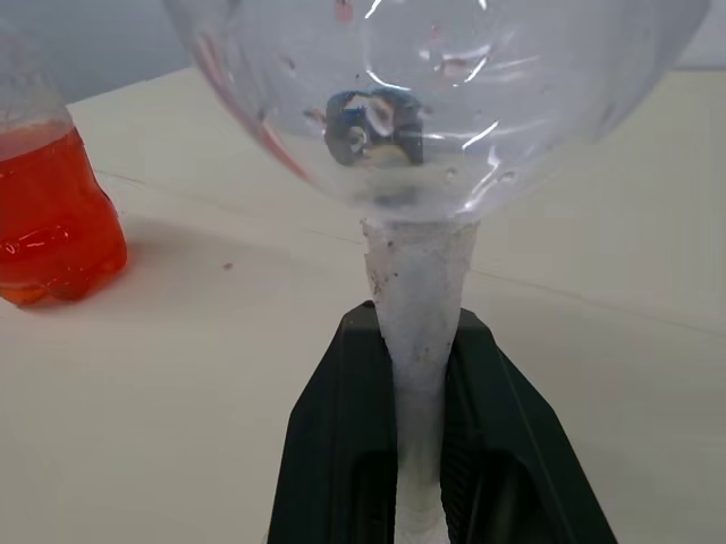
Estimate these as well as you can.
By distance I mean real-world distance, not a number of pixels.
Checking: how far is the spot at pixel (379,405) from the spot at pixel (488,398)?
The spot at pixel (488,398) lies at a distance from the spot at pixel (379,405) of about 1.6 centimetres.

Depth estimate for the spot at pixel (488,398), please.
The z-distance from the camera to the spot at pixel (488,398) is 6.3 centimetres.

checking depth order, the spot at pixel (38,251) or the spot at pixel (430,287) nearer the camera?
Between the spot at pixel (38,251) and the spot at pixel (430,287), the one closer to the camera is the spot at pixel (430,287).

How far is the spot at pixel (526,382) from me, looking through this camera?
Seen from the camera, the spot at pixel (526,382) lies at a depth of 6.7 centimetres.

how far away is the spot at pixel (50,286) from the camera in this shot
From the viewpoint of this photo, the spot at pixel (50,286) is 20.7 centimetres away.

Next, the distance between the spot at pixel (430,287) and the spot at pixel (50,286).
The distance from the spot at pixel (430,287) to the spot at pixel (50,286) is 21.0 centimetres.

